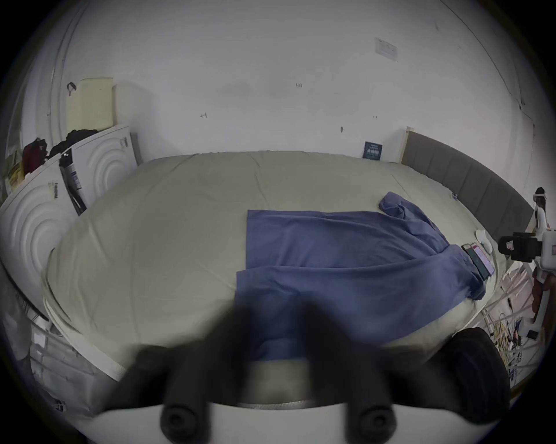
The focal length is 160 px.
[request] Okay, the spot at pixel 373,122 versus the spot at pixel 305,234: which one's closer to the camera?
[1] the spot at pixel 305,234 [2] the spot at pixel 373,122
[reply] [1]
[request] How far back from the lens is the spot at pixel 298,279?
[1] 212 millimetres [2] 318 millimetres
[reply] [1]
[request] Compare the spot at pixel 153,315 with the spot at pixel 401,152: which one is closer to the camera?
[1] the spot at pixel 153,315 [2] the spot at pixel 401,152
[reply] [1]
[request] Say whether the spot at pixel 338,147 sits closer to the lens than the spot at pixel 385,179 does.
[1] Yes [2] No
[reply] [2]
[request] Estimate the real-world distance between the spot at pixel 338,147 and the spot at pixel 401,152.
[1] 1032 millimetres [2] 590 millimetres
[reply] [2]
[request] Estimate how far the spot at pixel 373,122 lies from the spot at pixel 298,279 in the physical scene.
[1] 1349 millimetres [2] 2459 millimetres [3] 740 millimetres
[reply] [1]
